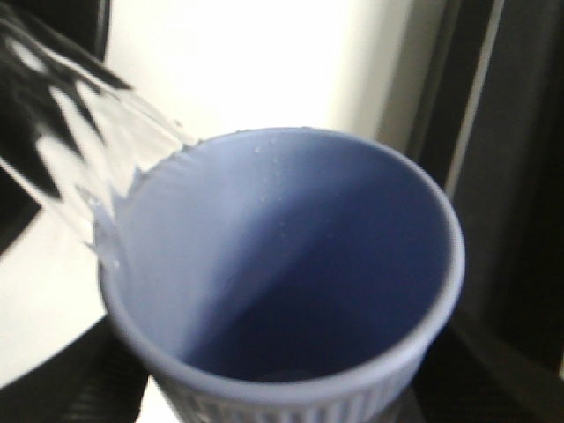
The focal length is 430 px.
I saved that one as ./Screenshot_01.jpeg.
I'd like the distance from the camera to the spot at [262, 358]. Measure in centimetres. roughly 16.7 centimetres
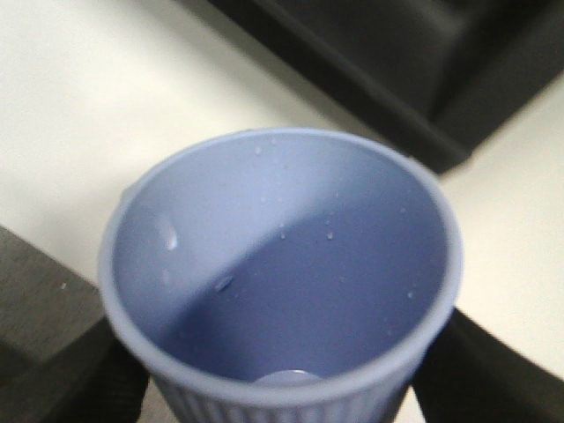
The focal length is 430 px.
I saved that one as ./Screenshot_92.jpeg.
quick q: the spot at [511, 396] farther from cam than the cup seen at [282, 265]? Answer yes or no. no
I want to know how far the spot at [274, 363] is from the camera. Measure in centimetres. roughly 18.2 centimetres
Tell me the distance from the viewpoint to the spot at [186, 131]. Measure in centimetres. roughly 37.7 centimetres
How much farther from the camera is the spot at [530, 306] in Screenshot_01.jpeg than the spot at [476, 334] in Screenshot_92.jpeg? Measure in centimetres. 23.2 centimetres
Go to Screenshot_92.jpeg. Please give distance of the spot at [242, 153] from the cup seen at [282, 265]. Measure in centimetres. roughly 4.5 centimetres
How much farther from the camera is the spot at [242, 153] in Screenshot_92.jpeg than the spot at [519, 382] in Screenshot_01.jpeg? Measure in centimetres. 7.1 centimetres
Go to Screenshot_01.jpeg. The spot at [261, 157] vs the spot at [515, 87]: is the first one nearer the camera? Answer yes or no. yes
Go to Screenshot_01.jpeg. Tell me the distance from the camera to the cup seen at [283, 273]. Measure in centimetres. roughly 15.7 centimetres
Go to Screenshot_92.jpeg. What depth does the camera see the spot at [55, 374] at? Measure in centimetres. roughly 7.5 centimetres
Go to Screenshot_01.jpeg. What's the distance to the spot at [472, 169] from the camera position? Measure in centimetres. roughly 31.3 centimetres
